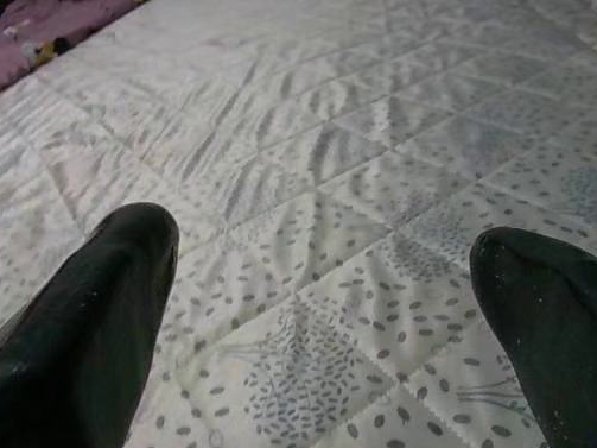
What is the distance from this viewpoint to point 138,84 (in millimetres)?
780

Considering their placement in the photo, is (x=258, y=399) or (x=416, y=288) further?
(x=416, y=288)

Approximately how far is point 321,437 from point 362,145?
12.29 inches

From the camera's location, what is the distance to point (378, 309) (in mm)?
320

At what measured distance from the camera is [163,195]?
0.481m

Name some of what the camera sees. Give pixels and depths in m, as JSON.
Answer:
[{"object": "purple blanket", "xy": [16, 36], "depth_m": 1.132}]

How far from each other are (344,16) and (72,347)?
0.949 metres

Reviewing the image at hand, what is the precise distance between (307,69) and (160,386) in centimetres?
52.9

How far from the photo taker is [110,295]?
2.74 inches

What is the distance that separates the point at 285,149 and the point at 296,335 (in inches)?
10.02

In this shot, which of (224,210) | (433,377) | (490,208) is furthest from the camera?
(224,210)

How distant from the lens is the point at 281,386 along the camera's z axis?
0.938 ft

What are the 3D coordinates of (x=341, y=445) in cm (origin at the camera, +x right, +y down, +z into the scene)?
(2.2, 11.4, 25.3)

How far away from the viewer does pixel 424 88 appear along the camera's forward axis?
0.588 metres

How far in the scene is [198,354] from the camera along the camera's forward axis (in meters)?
0.314

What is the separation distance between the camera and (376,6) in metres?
0.930

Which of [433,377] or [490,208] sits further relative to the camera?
[490,208]

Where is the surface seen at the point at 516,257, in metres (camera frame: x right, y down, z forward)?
(0.039, 0.006, 0.085)
